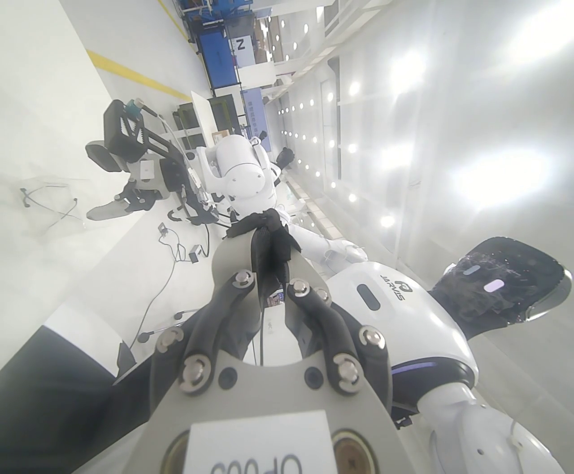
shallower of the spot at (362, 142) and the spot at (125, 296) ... The spot at (125, 296)
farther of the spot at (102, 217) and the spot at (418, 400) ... The spot at (418, 400)
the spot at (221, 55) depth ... 4.93 metres
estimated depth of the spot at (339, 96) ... 5.40 metres
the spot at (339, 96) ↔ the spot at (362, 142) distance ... 1.48 metres
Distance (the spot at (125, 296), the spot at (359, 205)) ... 5.75 metres
